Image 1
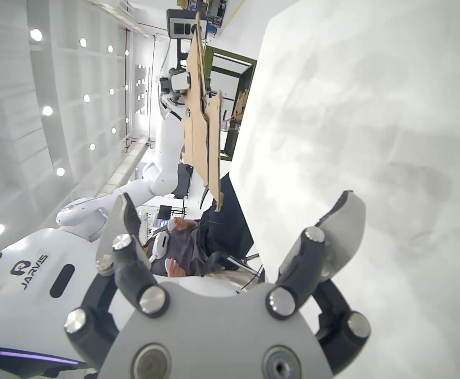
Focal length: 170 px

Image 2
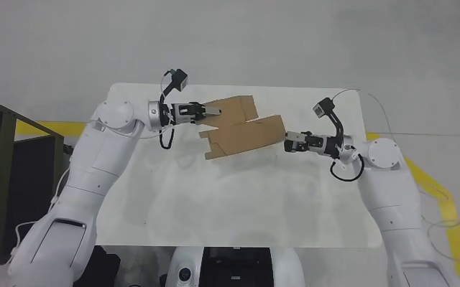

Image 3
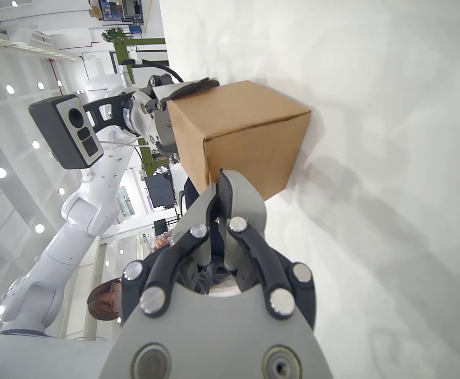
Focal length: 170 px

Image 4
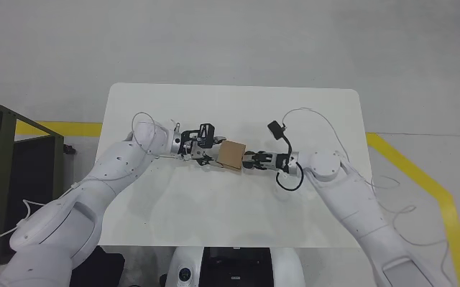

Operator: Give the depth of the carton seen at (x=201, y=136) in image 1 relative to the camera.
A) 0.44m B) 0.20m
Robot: B) 0.20m
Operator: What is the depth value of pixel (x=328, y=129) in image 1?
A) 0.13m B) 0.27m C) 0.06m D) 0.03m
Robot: B) 0.27m
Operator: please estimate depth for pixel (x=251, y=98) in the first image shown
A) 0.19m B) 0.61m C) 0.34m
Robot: B) 0.61m
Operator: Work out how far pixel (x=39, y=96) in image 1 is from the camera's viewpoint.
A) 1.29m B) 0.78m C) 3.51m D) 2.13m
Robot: C) 3.51m
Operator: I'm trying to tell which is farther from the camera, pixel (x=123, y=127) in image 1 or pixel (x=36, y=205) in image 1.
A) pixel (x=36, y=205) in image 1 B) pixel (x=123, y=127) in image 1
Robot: B) pixel (x=123, y=127) in image 1
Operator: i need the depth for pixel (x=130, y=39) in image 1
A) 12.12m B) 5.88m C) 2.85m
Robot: B) 5.88m
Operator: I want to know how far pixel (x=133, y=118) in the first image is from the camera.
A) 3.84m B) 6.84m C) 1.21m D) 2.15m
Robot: B) 6.84m
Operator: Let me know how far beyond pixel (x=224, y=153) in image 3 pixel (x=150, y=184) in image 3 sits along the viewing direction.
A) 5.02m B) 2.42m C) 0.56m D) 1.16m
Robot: A) 5.02m
